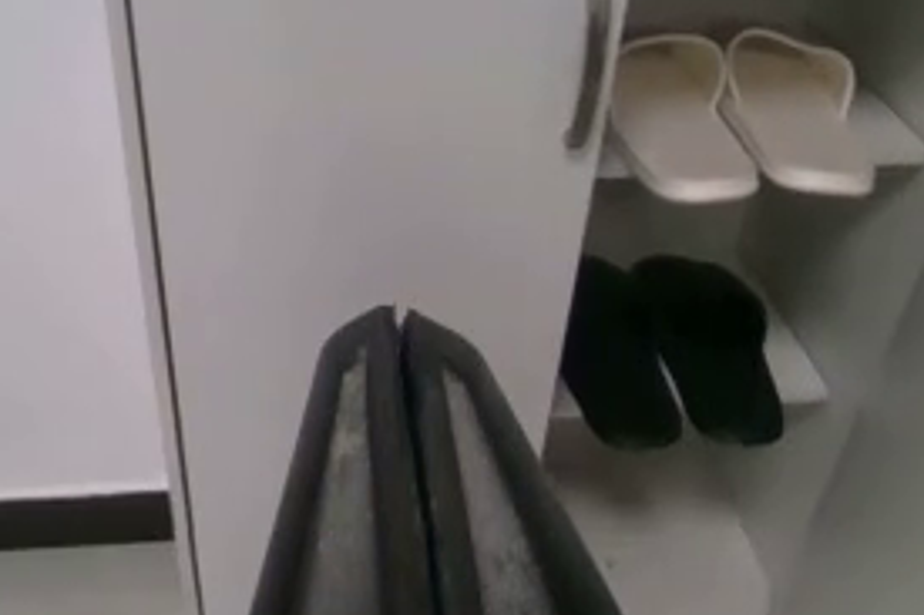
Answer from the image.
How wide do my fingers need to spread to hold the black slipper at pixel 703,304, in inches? Somewhere near 3.0 inches.
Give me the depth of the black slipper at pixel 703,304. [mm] 836 millimeters from the camera.
